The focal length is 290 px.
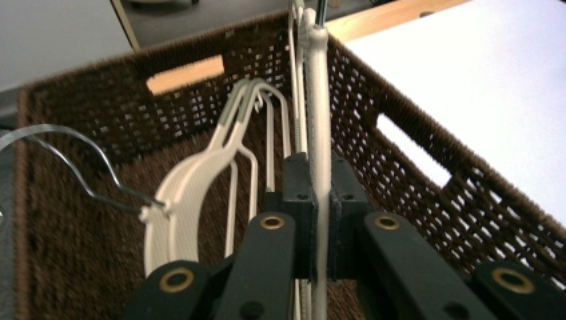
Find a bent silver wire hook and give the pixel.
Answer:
[68, 160]

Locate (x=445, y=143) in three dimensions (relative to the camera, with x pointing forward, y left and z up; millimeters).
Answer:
(203, -114, 12)

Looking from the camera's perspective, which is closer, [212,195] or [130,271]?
[130,271]

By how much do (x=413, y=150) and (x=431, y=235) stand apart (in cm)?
12.9

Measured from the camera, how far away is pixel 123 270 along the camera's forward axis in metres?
0.256

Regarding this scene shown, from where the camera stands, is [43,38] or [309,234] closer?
[309,234]

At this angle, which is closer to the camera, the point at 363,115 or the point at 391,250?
the point at 391,250

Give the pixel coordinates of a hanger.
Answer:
(319, 120)

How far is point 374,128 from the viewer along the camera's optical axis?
267mm

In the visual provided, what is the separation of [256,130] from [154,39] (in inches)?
55.78

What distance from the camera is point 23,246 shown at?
0.486 ft

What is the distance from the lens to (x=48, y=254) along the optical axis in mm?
164

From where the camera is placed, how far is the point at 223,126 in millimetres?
257

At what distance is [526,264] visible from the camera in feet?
0.609

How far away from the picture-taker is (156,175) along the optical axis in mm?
312

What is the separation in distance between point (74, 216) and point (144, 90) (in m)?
0.129

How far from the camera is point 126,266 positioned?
0.258 meters

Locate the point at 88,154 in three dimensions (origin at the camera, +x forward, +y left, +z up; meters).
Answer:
(0.290, 0.196, 0.006)

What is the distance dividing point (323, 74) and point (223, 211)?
233 millimetres
